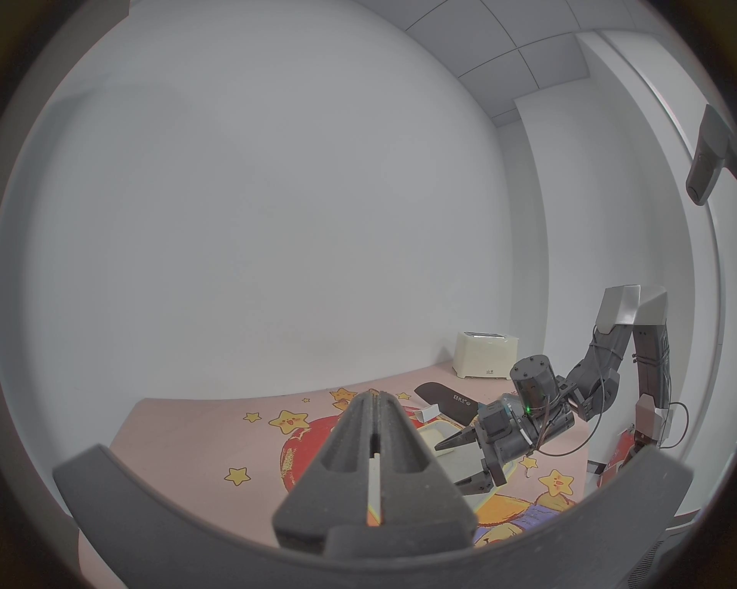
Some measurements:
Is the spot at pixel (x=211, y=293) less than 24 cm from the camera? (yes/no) No.
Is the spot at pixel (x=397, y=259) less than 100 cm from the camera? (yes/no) Yes.
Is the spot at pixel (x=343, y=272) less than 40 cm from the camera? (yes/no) No.
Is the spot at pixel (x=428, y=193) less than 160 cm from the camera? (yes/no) Yes.
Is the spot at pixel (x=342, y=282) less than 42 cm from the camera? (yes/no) No.
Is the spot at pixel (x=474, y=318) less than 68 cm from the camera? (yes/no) No.
